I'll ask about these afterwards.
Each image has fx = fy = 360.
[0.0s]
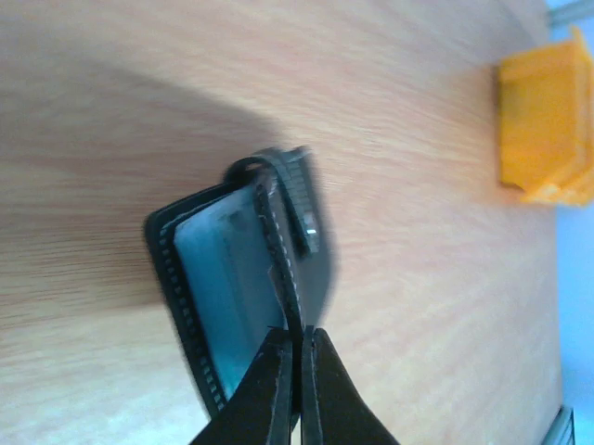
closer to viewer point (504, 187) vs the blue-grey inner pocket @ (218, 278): The blue-grey inner pocket @ (218, 278).
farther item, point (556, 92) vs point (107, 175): Point (556, 92).
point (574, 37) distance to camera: 36.7 cm.
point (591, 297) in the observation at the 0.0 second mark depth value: 63.5 cm.
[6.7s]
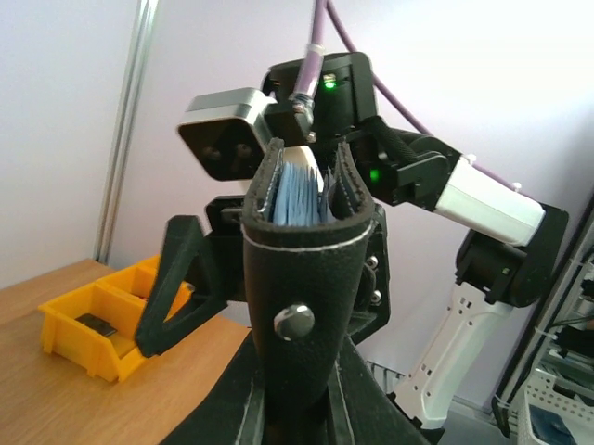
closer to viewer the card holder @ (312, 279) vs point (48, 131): The card holder @ (312, 279).
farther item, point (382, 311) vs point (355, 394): Point (382, 311).
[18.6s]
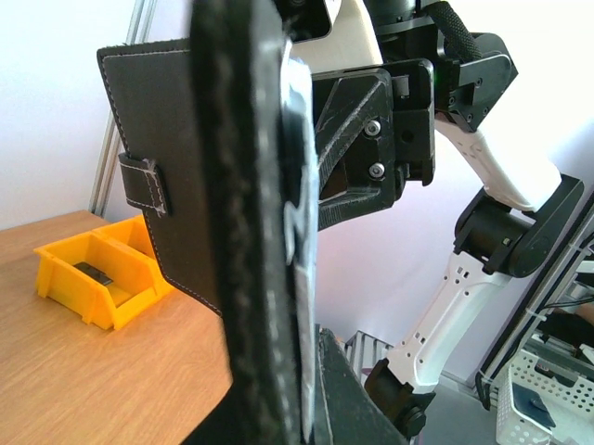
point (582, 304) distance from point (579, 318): 59.1 cm.
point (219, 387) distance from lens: 55.8 cm.
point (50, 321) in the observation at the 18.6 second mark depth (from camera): 55.0 cm.
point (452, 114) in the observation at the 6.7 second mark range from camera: 69.9 cm.
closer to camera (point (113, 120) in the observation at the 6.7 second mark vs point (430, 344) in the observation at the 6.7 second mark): Point (430, 344) in the observation at the 6.7 second mark.
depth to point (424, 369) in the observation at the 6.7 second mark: 49.0 cm.
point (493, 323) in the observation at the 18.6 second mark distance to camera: 77.1 cm.
